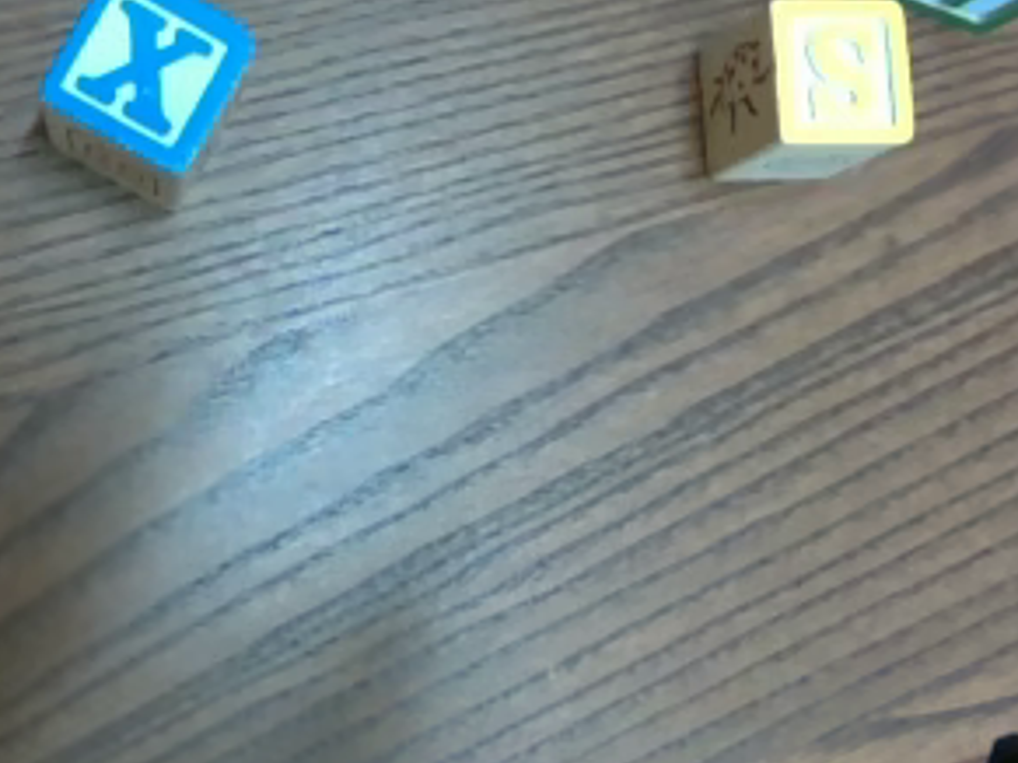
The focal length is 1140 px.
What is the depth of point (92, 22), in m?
0.20
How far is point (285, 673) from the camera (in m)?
0.23
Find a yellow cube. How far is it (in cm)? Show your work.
Position in the image: (809, 78)
Edges: (701, 89), (911, 89)
Apparent span = 911 - 701 = 210 px
Physical span ≈ 4.2 cm
Depth = focal length × physical span / apparent span = 1140 × 4.2 / 210 = 22.8 cm
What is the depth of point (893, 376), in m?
0.26
